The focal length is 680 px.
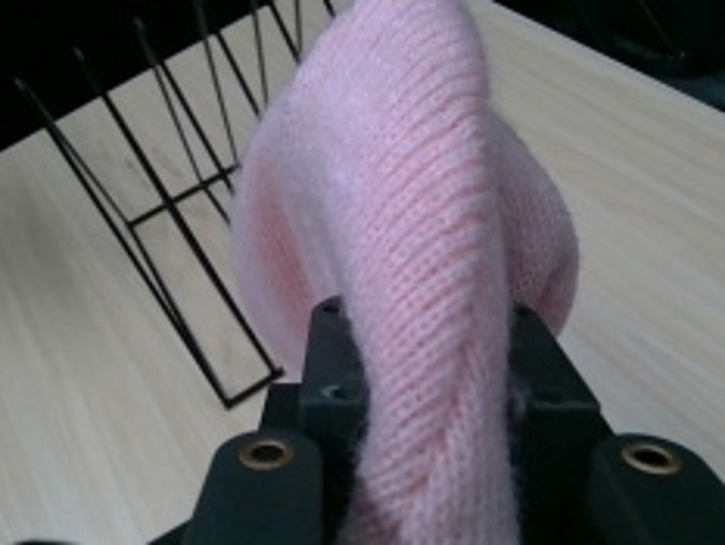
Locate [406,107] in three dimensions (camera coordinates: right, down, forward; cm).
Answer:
(0.5, -2.0, 8.4)

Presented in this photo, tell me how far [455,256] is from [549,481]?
2.9 cm

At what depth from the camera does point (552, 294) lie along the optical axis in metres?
0.13

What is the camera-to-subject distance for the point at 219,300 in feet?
1.44

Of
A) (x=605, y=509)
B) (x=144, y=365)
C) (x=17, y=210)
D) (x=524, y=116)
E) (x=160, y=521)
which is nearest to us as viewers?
(x=605, y=509)

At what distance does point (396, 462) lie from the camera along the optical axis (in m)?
0.07

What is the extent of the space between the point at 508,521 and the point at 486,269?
0.03 m

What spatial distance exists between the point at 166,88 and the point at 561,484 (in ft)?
1.94

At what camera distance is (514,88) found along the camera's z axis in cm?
51.2

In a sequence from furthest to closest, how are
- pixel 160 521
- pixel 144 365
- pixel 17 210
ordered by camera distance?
1. pixel 17 210
2. pixel 144 365
3. pixel 160 521

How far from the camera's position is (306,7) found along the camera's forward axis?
65.1cm

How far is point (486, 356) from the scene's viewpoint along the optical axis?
0.08 m

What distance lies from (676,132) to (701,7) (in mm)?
1046

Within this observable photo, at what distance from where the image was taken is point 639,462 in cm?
7.1

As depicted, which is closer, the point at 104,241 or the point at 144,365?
the point at 144,365

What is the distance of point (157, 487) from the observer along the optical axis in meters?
0.37

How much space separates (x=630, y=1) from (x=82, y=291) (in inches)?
52.73

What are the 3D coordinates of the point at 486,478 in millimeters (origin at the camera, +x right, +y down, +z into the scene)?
(14, 23, 74)

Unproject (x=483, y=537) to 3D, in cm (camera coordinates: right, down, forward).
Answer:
(1.3, 2.9, 7.3)

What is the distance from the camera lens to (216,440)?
0.38m

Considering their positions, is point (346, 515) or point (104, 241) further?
point (104, 241)

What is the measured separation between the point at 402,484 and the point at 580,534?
0.02m

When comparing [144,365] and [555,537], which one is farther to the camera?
[144,365]
